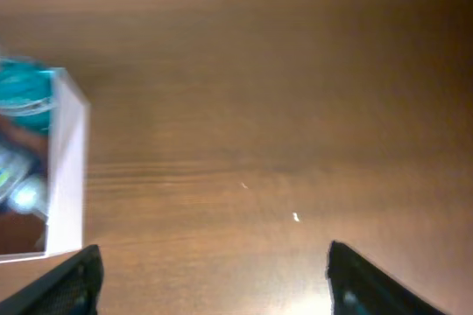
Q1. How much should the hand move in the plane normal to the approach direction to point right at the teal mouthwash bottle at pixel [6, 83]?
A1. 18.1 centimeters left, 2.5 centimeters up

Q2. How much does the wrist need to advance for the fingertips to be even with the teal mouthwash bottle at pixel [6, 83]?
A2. ~18.6 centimeters

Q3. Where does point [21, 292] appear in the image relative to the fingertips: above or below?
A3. below

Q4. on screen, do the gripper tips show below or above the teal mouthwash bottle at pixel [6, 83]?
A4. below

